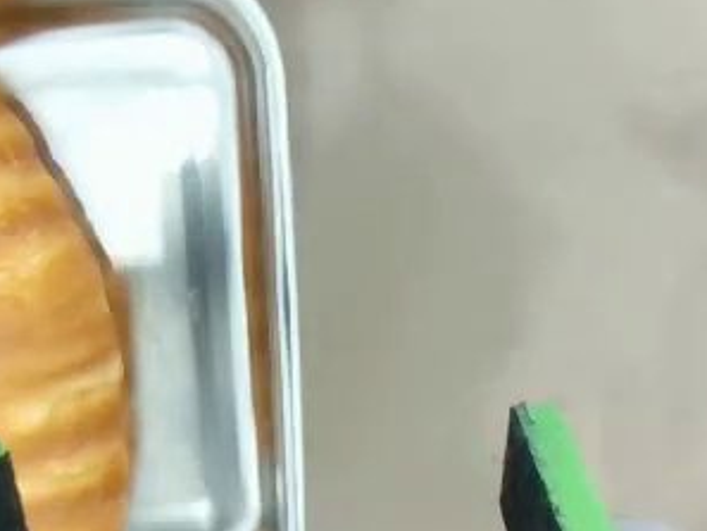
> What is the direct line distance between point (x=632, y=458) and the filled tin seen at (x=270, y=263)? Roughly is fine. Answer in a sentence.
The distance separating point (x=632, y=458) and the filled tin seen at (x=270, y=263) is roughly 13 centimeters.
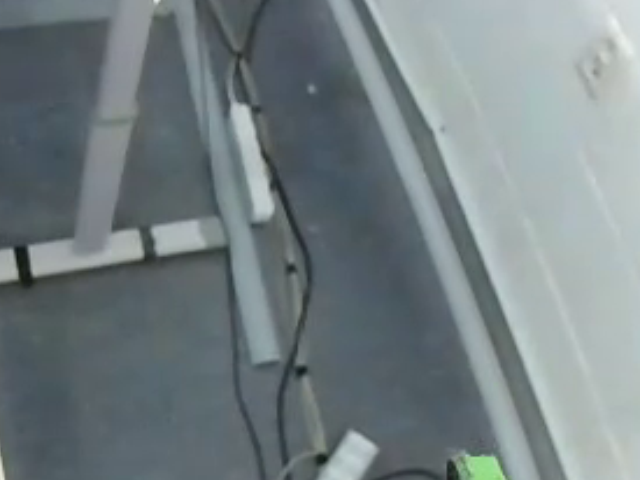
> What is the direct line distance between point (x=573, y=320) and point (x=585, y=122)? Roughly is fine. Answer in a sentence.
The distance separating point (x=573, y=320) and point (x=585, y=122) is roughly 37 centimeters.
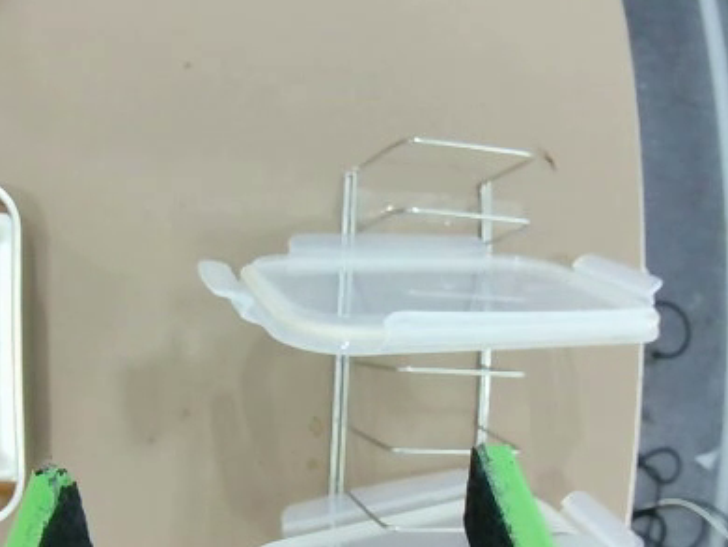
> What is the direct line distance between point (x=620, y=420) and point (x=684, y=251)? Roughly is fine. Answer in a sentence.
The distance separating point (x=620, y=420) and point (x=684, y=251) is roughly 126 centimeters.
